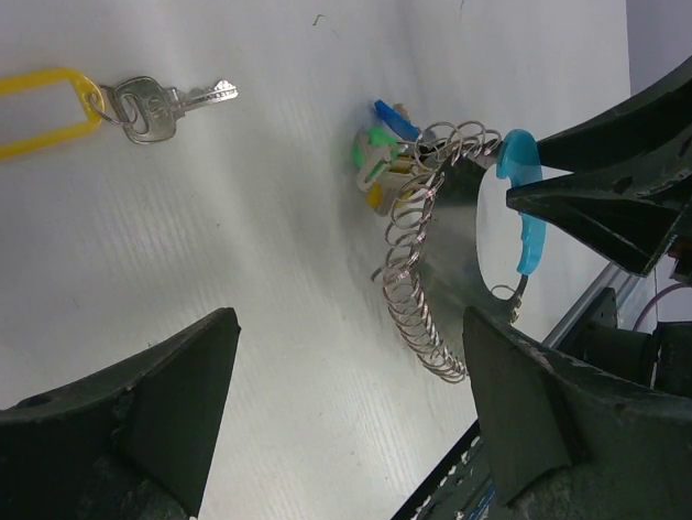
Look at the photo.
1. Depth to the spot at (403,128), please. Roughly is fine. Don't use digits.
Two hundred thirty-nine millimetres
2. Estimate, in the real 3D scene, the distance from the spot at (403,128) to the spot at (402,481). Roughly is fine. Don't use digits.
Two hundred thirty-three millimetres
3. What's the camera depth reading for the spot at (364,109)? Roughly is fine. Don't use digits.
Two hundred forty-six millimetres
